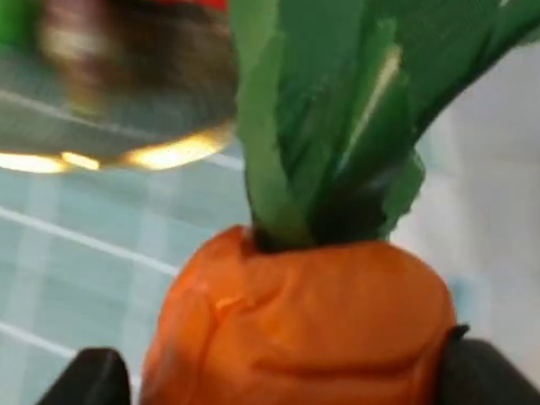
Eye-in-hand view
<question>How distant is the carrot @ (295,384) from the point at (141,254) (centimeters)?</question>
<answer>24 centimeters</answer>
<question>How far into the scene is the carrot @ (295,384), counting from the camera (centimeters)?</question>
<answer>9 centimeters</answer>
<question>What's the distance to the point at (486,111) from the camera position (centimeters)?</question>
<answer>25 centimeters</answer>
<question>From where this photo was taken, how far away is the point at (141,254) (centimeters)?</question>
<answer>33 centimeters</answer>
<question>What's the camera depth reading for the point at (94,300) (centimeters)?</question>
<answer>34 centimeters</answer>
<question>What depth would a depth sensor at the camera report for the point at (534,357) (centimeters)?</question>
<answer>27 centimeters</answer>
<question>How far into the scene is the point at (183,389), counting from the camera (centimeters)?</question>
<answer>10 centimeters</answer>
